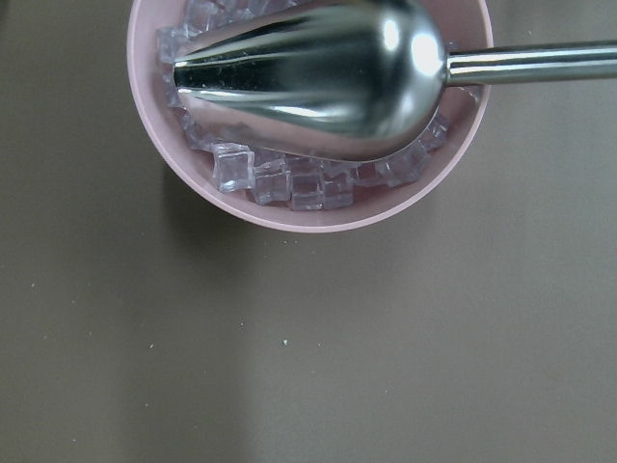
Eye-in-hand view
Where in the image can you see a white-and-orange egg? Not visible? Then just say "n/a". n/a
How far is the surface at column 290, row 363 from me, looking through this camera in cm? The camera is separated from the surface at column 290, row 363 by 33.4 centimeters.
Distance of the surface at column 32, row 171 from the lens in cm? The range from the camera to the surface at column 32, row 171 is 33.0 centimeters.
Can the camera see the pink bowl right now? yes
